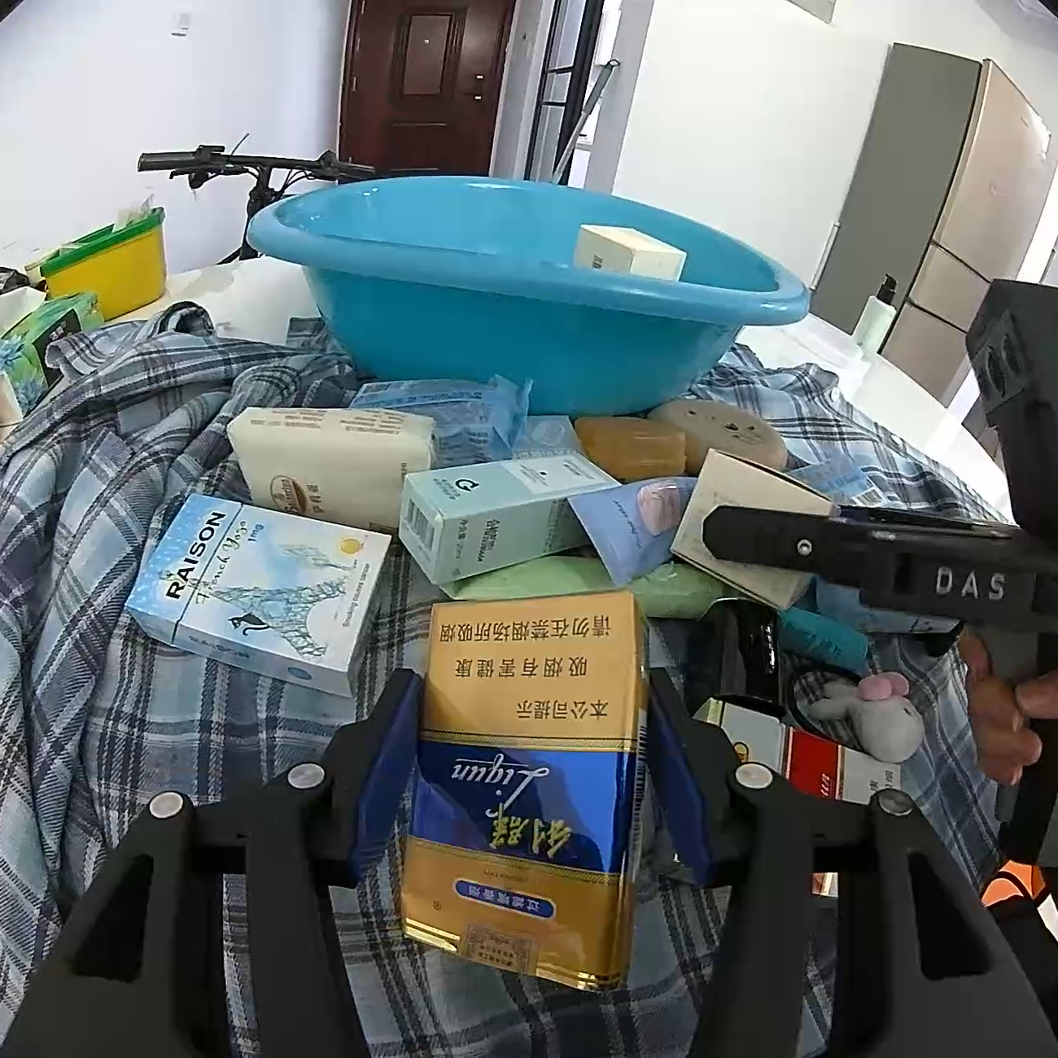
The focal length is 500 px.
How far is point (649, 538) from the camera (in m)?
0.182
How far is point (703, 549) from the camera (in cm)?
18.1
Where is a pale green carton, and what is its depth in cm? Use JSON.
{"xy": [500, 512], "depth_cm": 16.1}
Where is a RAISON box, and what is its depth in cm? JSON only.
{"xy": [260, 593], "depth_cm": 15.0}
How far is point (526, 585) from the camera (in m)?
0.176
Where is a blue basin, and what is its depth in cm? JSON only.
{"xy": [530, 325], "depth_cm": 19.0}
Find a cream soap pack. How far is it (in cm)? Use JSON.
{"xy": [331, 468], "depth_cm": 16.5}
